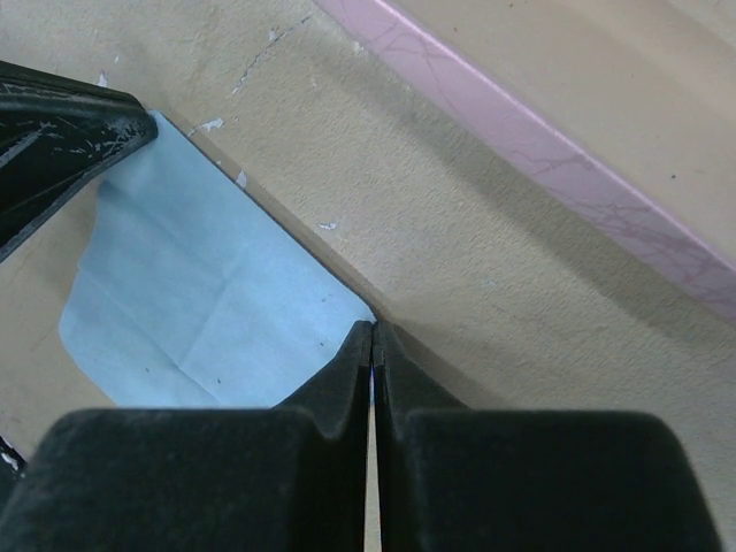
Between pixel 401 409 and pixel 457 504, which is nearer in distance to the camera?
pixel 457 504

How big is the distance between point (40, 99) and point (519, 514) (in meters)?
0.164

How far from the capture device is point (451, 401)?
83 mm

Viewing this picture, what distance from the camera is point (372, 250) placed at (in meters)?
0.147

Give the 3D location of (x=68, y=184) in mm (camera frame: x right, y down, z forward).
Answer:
(-105, -33, 153)

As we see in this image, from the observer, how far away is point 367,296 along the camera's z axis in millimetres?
152

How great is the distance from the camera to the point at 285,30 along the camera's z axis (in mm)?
139

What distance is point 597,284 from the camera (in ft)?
0.410

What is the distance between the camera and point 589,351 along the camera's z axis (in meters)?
0.130

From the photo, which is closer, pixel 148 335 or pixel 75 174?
pixel 75 174

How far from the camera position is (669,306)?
120 mm

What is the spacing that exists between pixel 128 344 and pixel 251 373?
0.067 metres

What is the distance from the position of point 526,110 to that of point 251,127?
0.348ft

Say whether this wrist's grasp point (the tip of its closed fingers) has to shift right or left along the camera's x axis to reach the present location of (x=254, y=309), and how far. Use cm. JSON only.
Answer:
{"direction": "left", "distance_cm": 4.5}

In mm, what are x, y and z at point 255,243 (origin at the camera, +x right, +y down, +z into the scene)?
(-43, -14, 164)

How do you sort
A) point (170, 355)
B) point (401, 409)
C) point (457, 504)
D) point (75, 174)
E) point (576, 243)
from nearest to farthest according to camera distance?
point (457, 504) → point (401, 409) → point (576, 243) → point (75, 174) → point (170, 355)

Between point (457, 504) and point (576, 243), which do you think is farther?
point (576, 243)

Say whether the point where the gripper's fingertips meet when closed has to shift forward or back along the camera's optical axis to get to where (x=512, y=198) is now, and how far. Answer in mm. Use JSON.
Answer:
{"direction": "back", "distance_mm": 22}

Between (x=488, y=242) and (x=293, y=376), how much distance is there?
89mm

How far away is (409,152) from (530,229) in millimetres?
42

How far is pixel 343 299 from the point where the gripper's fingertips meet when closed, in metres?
0.015

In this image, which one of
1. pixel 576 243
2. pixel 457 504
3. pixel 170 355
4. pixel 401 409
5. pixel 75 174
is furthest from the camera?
pixel 170 355

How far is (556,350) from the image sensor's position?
0.134m

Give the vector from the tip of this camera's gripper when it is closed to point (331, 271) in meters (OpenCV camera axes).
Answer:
(-0.014, -0.019, 0.005)

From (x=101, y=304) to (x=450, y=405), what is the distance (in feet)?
0.604

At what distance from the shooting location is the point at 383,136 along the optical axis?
0.449 ft

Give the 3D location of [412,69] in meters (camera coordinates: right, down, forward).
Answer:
(0.007, -0.039, 0.082)
